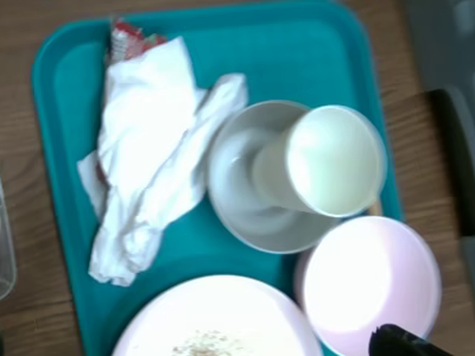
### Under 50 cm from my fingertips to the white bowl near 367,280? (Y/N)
Y

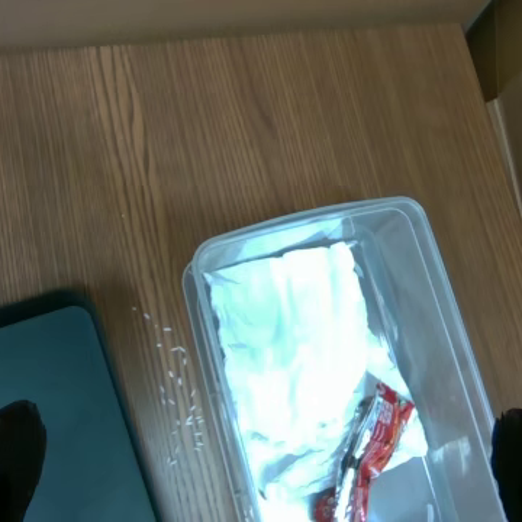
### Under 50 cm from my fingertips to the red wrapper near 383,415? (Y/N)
Y

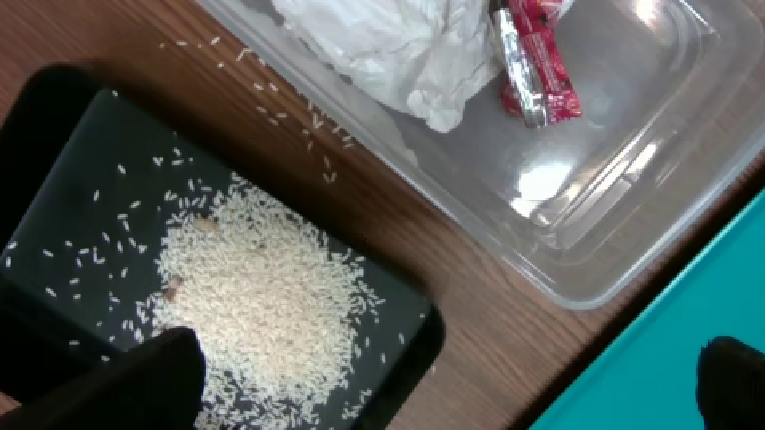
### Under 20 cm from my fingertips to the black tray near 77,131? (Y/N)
N

